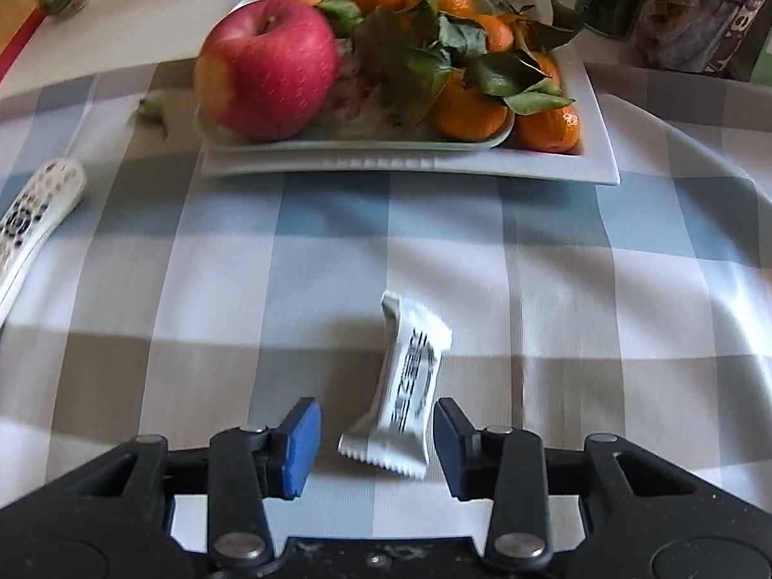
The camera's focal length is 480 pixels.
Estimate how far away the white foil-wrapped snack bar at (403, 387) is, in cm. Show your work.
Real size ≈ 7.9 cm
Opposite edges: (379, 467), (428, 309)
Size in the image = sqrt((428 - 379)^2 + (467 - 309)^2) = 165 px
Distance = focal length * real size / size in the image = 480 * 7.9 / 165 = 23.0 cm
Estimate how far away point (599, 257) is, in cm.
25.6
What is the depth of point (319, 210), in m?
0.272
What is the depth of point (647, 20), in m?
0.273
